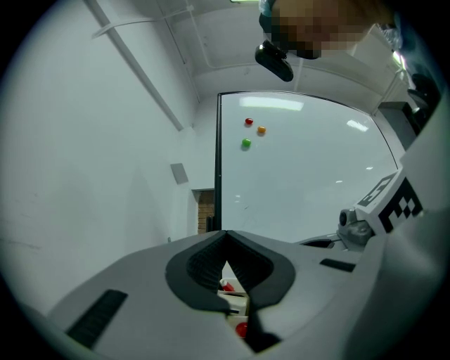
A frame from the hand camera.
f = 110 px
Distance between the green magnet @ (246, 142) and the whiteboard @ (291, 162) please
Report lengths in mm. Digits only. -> 152
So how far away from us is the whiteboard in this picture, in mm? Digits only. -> 288
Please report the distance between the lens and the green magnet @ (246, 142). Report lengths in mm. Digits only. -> 319
